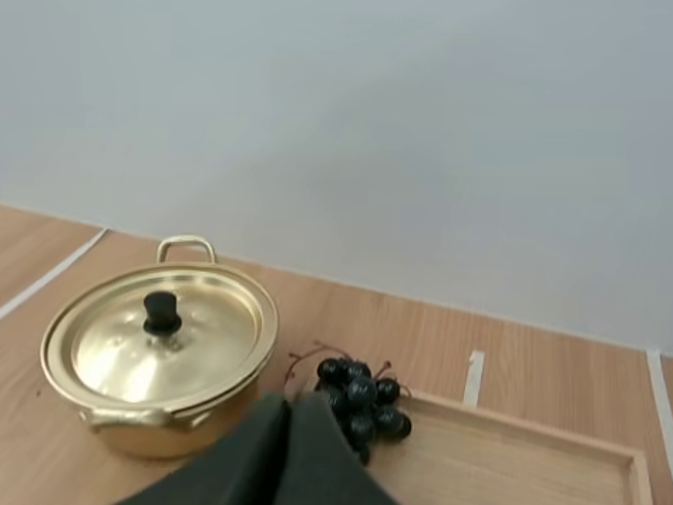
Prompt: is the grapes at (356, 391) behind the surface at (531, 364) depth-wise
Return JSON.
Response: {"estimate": false}

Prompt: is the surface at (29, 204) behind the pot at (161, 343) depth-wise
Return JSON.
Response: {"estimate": true}

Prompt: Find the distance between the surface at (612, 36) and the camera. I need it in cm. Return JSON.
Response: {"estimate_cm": 40}

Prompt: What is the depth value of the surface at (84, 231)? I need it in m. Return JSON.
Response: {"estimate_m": 0.67}

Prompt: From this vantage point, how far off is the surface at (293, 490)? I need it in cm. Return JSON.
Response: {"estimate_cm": 7}

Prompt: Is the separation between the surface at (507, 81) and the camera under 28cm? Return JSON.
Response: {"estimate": false}

